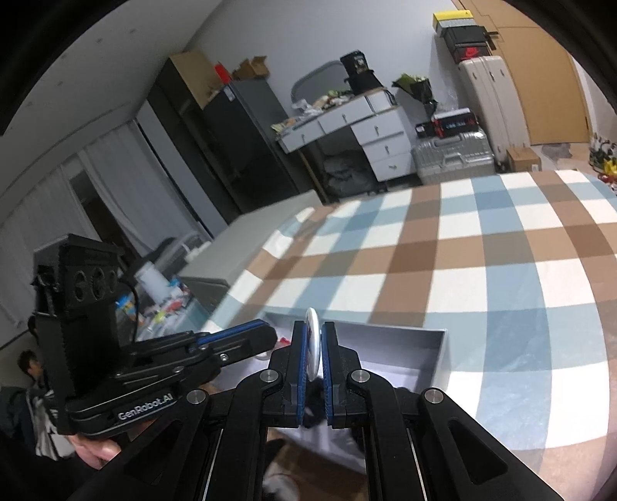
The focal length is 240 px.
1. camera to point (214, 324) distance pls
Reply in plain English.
Approximately 0.39 m.
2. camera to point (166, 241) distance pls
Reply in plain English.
Approximately 1.96 m.
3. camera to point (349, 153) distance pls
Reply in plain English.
Approximately 1.83 m.
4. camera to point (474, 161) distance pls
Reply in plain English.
Approximately 0.96 m.
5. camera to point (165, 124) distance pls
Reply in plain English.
Approximately 2.07 m.
